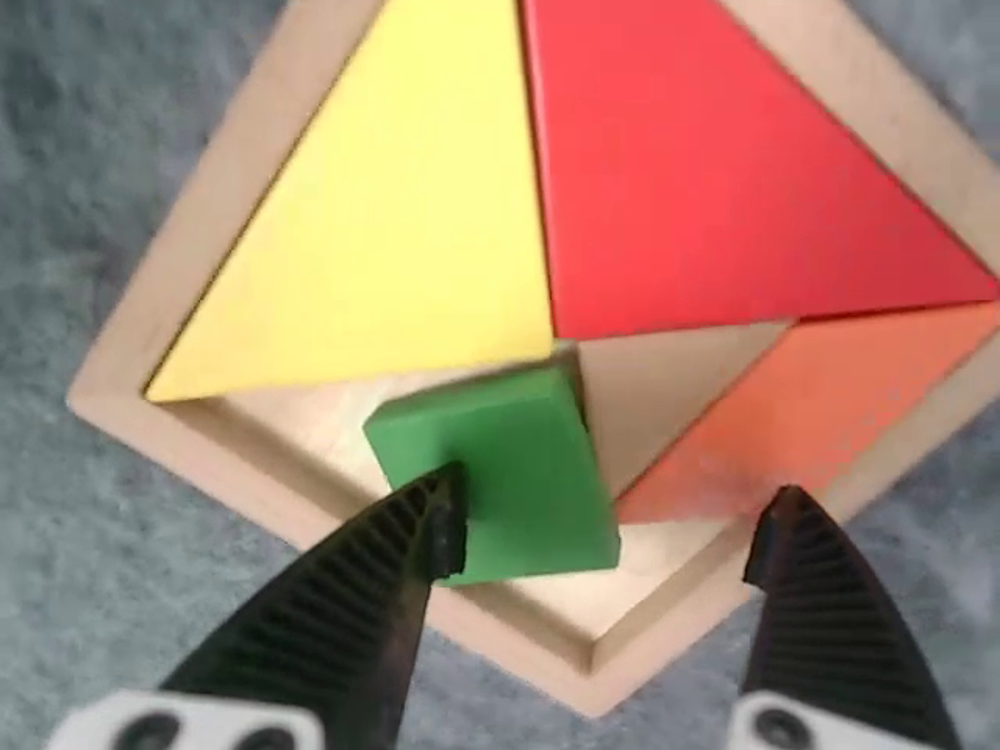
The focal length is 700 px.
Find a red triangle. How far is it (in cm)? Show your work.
Location: (713, 202)
Edges: (751, 37), (777, 317)
Span in the image = sqrt((777 - 751)^2 + (317 - 37)^2) = 281 px
Actual span: about 4.0 cm
Distance from the camera = focal length * actual span / span in the image = 700 * 4.0 / 281 = 10.0 cm
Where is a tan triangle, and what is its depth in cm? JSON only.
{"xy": [650, 383], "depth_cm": 11.5}
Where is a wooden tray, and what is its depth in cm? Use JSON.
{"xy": [283, 453], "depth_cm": 12.6}
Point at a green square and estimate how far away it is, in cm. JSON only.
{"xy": [539, 500], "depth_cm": 11.9}
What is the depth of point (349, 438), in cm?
12.6
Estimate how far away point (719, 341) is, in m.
0.11
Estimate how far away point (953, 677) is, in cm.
15.2
